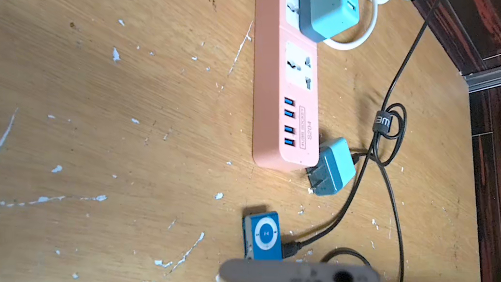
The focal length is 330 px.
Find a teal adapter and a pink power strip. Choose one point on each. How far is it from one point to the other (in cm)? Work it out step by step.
Teal adapter: at (328, 6), depth ≈ 26.5 cm
Pink power strip: at (286, 149), depth ≈ 25.2 cm
Offset across the image ≈ 11.5 cm
Depth offset = 26.5 − 25.2 = 1.3 cm
Distance = √(offset across the image² + depth offset²) = √(11.5² + 1.3²) = 11.6 cm
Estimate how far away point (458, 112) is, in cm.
70.3
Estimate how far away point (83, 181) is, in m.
0.175
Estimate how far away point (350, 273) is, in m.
0.083
